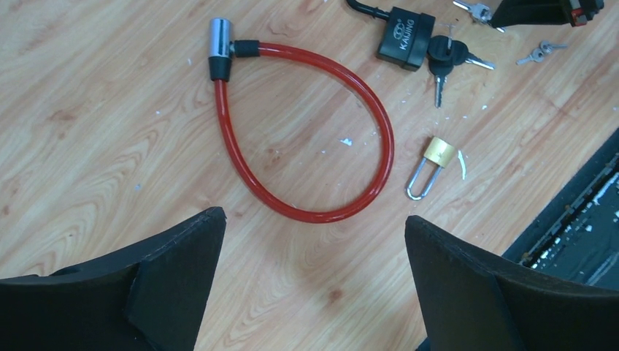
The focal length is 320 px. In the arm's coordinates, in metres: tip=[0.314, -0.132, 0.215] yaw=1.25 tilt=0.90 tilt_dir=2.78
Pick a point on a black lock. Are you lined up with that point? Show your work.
Black lock: pixel (403, 47)
Going straight down, the gripper lands at: (306, 199)
Error right in the image ≈ 0.097 m
Error up in the image ≈ 0.162 m
Image right, in the arm's axes = (cos(yaw), sin(yaw)) = (cos(1.25), sin(1.25)) = (0.315, 0.949)
Image up, in the arm's axes = (-sin(yaw), cos(yaw)) = (-0.949, 0.315)
Move = error right × image right + error up × image up = 0.097 × (0.315, 0.949) + 0.162 × (-0.949, 0.315) = (-0.123, 0.143) m
Target = tip + move = (0.314, -0.132) + (-0.123, 0.143) = (0.191, 0.011) m
Distance to move = √((-0.123)² + 0.143²) = 0.189 m
Lined up (within 0.02 m)? 0.189 ≥ 0.02, so no
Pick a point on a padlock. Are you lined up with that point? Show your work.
Padlock: pixel (439, 153)
Going straight down, the gripper lands at: (306, 199)
Error right in the image ≈ 0.146 m
Error up in the image ≈ 0.054 m
Image right, in the arm's axes = (cos(yaw), sin(yaw)) = (cos(1.25), sin(1.25)) = (0.315, 0.949)
Image up, in the arm's axes = (-sin(yaw), cos(yaw)) = (-0.949, 0.315)
Move = error right × image right + error up × image up = 0.146 × (0.315, 0.949) + 0.054 × (-0.949, 0.315) = (-0.005, 0.156) m
Target = tip + move = (0.314, -0.132) + (-0.005, 0.156) = (0.309, 0.024) m
Distance to move = √((-0.005)² + 0.156²) = 0.156 m
Lined up (within 0.02 m)? 0.156 ≥ 0.02, so no
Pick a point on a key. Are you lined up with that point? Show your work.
Key: pixel (441, 67)
Going straight down, the gripper lands at: (306, 199)
Error right in the image ≈ 0.146 m
Error up in the image ≈ 0.148 m
Image right, in the arm's axes = (cos(yaw), sin(yaw)) = (cos(1.25), sin(1.25)) = (0.315, 0.949)
Image up, in the arm's axes = (-sin(yaw), cos(yaw)) = (-0.949, 0.315)
Move = error right × image right + error up × image up = 0.146 × (0.315, 0.949) + 0.148 × (-0.949, 0.315) = (-0.094, 0.185) m
Target = tip + move = (0.314, -0.132) + (-0.094, 0.185) = (0.220, 0.053) m
Distance to move = √((-0.094)² + 0.185²) = 0.208 m
Lined up (within 0.02 m)? 0.208 ≥ 0.02, so no
